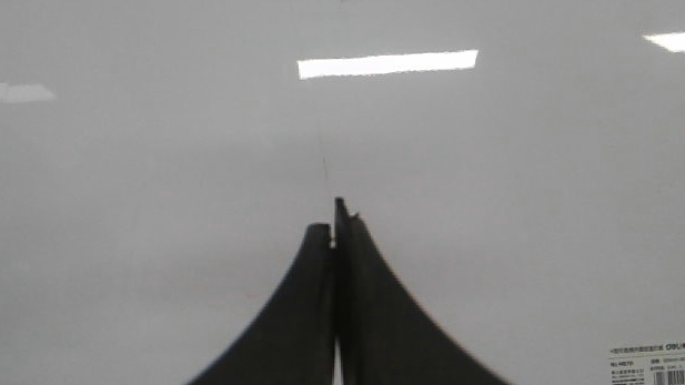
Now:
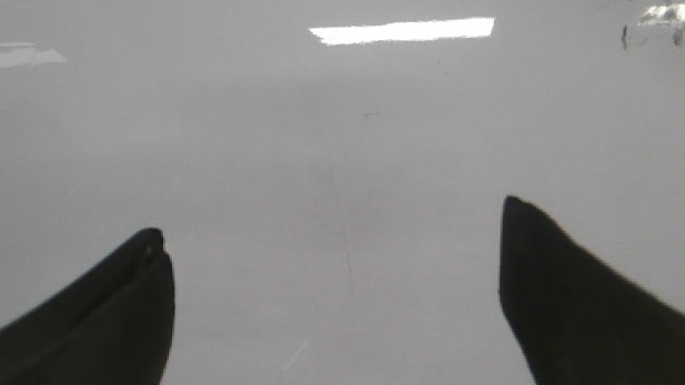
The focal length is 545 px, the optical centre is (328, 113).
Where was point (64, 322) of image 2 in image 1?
on the gripper
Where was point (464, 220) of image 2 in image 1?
[452, 117]
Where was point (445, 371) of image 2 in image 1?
[436, 292]
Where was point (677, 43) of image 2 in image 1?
out of view
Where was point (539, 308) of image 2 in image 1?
on the gripper
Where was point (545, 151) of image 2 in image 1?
[539, 37]
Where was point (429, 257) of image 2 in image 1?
[414, 161]
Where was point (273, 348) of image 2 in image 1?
[242, 272]
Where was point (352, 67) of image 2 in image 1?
out of view
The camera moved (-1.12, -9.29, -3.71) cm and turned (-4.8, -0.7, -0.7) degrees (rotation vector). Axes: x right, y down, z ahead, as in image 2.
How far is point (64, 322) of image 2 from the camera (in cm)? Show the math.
Match in image 1: it moves with the camera, so can't triangulate
Estimated depth ≈ 7.8 cm
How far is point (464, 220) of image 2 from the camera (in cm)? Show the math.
Match in image 1: (452, 117)
Lens distortion: small
With the camera's turn undone = (452, 117) rotated by (4.8, 0.7, 0.7) degrees = (460, 73)
Shift in y = 73 - 220 = -147 px
Pixels from centre = 73 - 113 = -40 px
Depth = (focal length · move down - pixels from centre · move ahead) / shift = (545 · (-9.29) - (-40) · (-3.71)) / (-147) = (-5063.05 - 148.4) / (-147) = -5211.45 / (-147) = 35.5 cm
